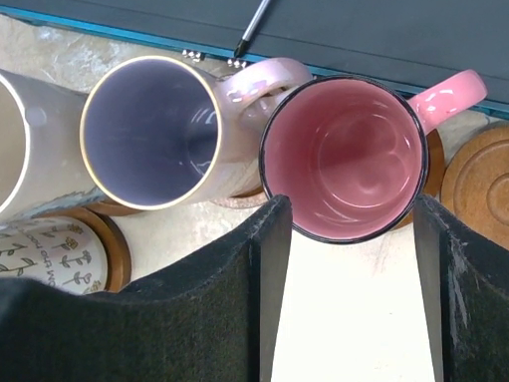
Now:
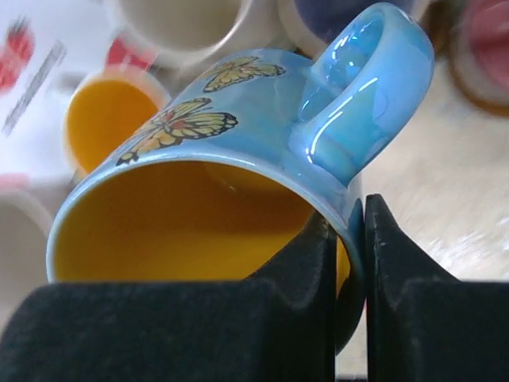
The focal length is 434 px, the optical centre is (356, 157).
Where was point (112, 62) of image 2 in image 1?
out of view
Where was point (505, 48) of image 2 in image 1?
[362, 161]
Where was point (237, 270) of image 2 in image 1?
out of view
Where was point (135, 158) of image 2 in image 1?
out of view
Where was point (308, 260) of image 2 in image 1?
on the gripper
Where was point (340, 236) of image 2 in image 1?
on the gripper
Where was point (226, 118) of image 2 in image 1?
out of view
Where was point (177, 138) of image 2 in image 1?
out of view
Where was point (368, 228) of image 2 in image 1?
on the gripper
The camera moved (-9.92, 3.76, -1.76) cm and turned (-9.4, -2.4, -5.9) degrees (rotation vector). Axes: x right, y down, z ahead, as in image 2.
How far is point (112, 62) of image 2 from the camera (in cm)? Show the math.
Match in image 1: out of view, so can't triangulate
Depth by eye ≈ 42.1 cm
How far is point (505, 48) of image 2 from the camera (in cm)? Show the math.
Match in image 1: (362, 161)
Lens distortion: small
Corrected for the turn = (362, 161) rotated by (9.4, 2.4, 5.9) degrees = (384, 91)
Disparity in x = 384 − 505 = -121 px
Pixels from centre = 384 − 356 = 28 px
Depth = (focal length × move right − pixels from centre × move ahead) ÷ disparity = (434 × (-9.92) − 28 × (-1.76)) ÷ (-121) = (-4305.28 − (-49.28)) ÷ (-121) = -4256 ÷ (-121) = 35.2 cm
